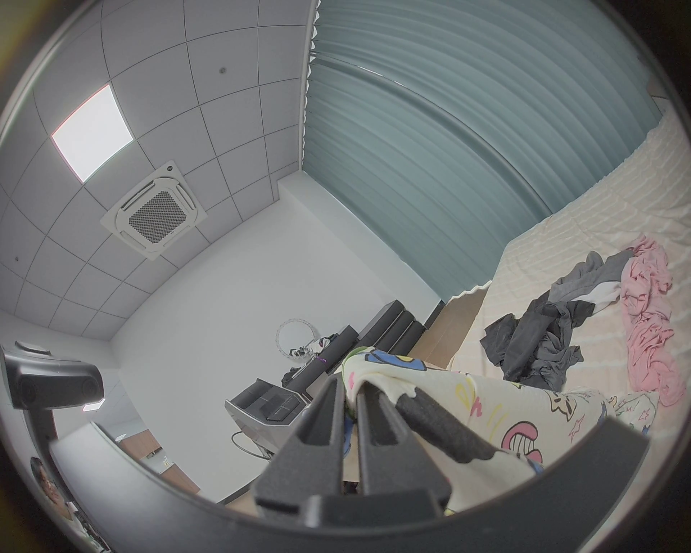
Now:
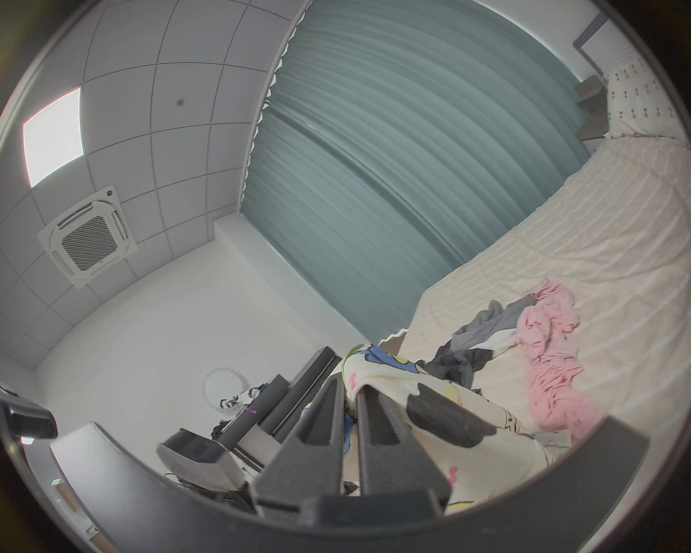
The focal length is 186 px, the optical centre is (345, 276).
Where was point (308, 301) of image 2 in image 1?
[378, 254]
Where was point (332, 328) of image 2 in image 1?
[402, 281]
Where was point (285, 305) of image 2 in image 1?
[355, 258]
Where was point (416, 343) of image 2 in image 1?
[503, 296]
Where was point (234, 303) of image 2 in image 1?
[305, 258]
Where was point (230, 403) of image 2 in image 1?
[298, 352]
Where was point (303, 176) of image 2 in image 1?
[367, 122]
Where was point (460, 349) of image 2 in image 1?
[562, 300]
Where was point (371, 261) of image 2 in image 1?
[447, 209]
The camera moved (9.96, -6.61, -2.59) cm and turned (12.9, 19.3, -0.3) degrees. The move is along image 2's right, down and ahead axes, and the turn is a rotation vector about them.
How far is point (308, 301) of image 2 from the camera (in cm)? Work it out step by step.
In image 1: (378, 254)
Lens distortion: small
Corrected for the turn = (378, 254) rotated by (-12.9, -19.3, 0.3) degrees = (314, 296)
Parallax in x = 314 - 308 = 6 px, too small to triangulate
Depth by eye: about 240.6 cm
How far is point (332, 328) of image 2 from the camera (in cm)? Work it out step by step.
In image 1: (402, 281)
Lens distortion: small
Corrected for the turn = (402, 281) rotated by (-12.9, -19.3, 0.3) degrees = (338, 323)
Parallax in x = 338 - 332 = 6 px, too small to triangulate
Depth by eye: about 236.5 cm
